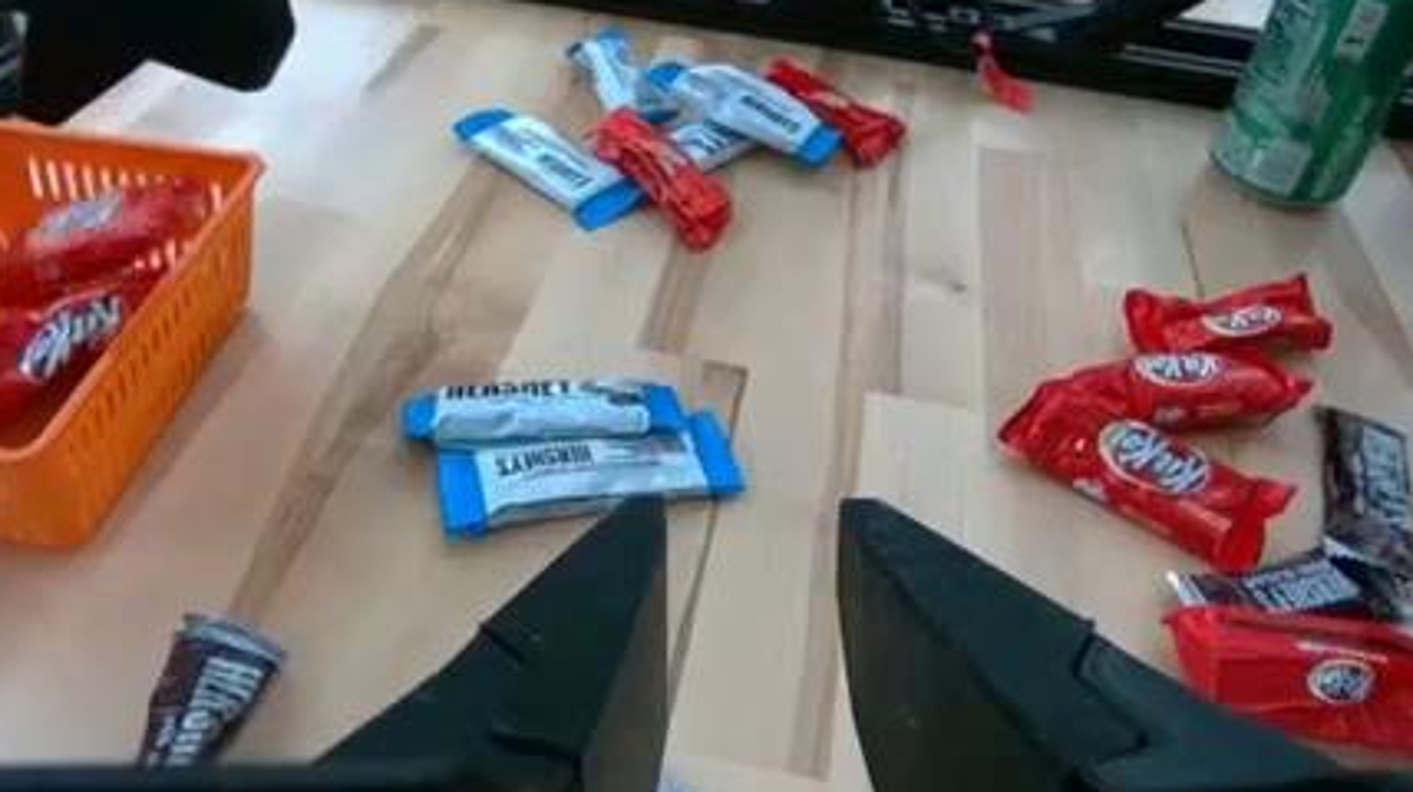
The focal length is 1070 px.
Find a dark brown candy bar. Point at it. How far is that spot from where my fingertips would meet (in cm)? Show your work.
Where the fingertips would meet: pixel (758, 544), depth ≈ 11.0 cm
Dark brown candy bar: pixel (222, 658), depth ≈ 28.2 cm
Forward = object depth - fingertip depth = 28.2 - 11.0 = 17.2 cm
Right of the fingertips ≈ -12.6 cm
Down from the fingertips ≈ 6.1 cm
Distance = √(forward² + right² + down²) = √(17.2² + (-12.6)² + 6.1²) = 22.2 cm
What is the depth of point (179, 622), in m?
0.304
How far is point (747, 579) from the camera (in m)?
0.329
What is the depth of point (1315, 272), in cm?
47.6
